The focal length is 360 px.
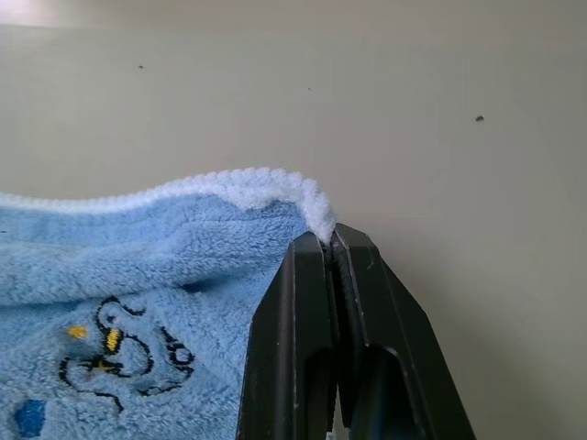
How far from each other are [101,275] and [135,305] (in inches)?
0.57

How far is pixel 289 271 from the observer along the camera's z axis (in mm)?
73

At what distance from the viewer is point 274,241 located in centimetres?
9.8

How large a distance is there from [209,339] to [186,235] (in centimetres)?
3.1

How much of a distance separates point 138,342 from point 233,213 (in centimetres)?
4.7

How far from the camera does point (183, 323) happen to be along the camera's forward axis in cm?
10.3

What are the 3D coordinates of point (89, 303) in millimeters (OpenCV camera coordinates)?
(-63, 27, 114)

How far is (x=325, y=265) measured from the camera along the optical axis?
2.95 inches

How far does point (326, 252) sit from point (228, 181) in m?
0.037

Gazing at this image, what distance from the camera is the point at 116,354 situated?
4.08 inches

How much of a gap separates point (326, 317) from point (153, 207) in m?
0.079

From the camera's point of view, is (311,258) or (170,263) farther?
(170,263)

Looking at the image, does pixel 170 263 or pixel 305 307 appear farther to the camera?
pixel 170 263

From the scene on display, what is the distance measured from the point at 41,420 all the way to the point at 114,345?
0.024 m

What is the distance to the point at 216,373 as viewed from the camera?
94 millimetres

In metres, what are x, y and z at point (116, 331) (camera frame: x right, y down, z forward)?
(-0.051, 0.033, 0.107)

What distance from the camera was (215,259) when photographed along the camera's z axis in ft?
0.339

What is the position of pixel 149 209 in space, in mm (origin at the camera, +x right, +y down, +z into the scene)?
(-47, -3, 121)

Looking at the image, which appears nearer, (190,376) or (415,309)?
(415,309)

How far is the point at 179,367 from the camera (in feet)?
0.327

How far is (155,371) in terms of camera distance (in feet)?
0.327
